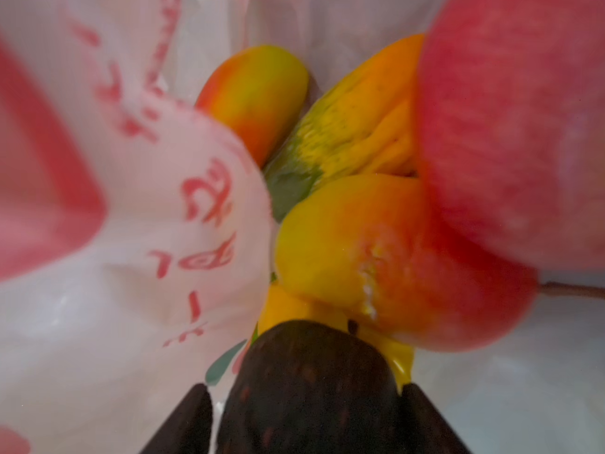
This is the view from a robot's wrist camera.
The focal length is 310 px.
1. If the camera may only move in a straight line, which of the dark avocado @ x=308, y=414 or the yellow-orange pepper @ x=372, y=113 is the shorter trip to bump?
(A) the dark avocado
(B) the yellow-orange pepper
(A)
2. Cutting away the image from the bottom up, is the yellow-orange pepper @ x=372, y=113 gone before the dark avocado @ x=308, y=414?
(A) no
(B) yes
(A)
